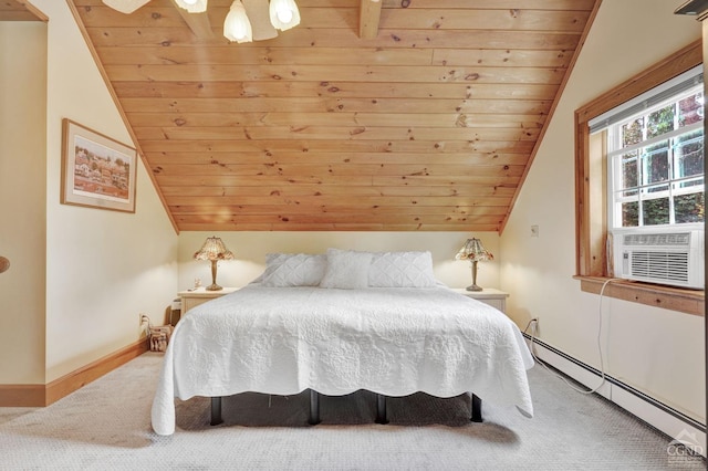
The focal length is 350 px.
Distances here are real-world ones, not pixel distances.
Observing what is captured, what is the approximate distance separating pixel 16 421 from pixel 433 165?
3243 millimetres

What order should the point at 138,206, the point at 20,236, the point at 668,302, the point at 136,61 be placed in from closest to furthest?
the point at 668,302 → the point at 20,236 → the point at 136,61 → the point at 138,206

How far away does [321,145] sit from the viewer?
9.67ft

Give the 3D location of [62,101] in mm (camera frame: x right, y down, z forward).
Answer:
(-1845, -851, 2219)

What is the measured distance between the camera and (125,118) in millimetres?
2783

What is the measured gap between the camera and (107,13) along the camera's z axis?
231 cm

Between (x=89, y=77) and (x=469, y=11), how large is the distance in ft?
8.58

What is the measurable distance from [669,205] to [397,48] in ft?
6.16

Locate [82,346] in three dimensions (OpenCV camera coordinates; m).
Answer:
(-1.85, 0.76, 2.39)

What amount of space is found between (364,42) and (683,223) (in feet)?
7.00

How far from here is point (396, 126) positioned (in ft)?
9.26

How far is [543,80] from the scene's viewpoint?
2.60m

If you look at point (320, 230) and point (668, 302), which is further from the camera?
point (320, 230)

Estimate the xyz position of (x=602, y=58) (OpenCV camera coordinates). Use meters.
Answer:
(1.58, -1.13, 2.22)

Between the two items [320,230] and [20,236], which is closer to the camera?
[20,236]

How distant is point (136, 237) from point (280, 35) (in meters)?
2.03

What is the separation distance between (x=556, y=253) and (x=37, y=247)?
3529mm

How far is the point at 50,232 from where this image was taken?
83.9 inches

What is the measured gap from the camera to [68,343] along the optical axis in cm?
226

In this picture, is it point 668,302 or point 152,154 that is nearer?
point 668,302

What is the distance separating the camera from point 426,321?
1.86 meters

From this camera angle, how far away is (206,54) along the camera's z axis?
2.45m

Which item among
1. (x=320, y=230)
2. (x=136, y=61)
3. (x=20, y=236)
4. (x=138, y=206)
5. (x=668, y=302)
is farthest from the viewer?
(x=320, y=230)
